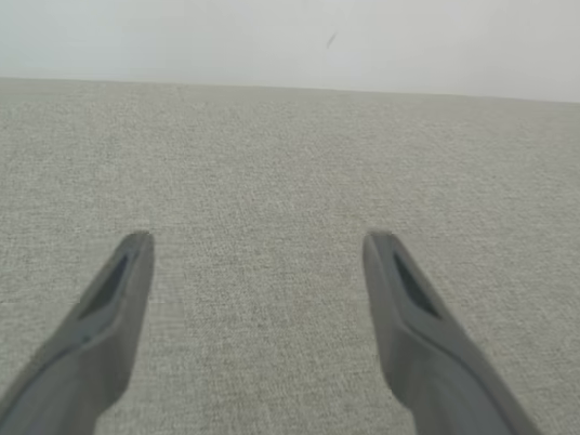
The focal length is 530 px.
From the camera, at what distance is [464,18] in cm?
56.1

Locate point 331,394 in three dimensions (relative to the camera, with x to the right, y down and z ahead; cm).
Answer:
(1.3, 5.7, 17.5)

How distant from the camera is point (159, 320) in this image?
0.595 ft

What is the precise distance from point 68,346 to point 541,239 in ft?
0.82

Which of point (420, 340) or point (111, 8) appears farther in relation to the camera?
point (111, 8)

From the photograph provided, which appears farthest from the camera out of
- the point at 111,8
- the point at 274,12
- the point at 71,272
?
the point at 274,12

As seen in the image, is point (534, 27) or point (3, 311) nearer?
point (3, 311)

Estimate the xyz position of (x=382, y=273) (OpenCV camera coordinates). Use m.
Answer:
(0.016, 0.009, 0.092)

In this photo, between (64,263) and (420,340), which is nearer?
(420,340)

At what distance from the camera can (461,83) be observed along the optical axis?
0.61 meters

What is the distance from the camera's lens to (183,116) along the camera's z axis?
31.2 cm

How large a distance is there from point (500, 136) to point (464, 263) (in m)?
0.17

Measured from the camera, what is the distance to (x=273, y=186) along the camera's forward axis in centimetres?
25.9

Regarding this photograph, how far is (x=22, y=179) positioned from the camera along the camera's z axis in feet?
0.75

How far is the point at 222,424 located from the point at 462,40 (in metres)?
0.53

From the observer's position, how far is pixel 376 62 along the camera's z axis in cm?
55.8

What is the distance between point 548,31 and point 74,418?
0.67 metres

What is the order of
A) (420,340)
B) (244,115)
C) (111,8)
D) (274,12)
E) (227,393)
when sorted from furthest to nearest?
(274,12) → (111,8) → (244,115) → (227,393) → (420,340)

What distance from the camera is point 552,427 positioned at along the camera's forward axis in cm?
18.5

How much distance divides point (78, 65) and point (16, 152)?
23.9 cm

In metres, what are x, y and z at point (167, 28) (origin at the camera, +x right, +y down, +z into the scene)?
(-0.111, -0.171, 0.462)

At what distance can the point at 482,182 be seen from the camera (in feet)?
1.01

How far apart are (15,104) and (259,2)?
26.3 centimetres
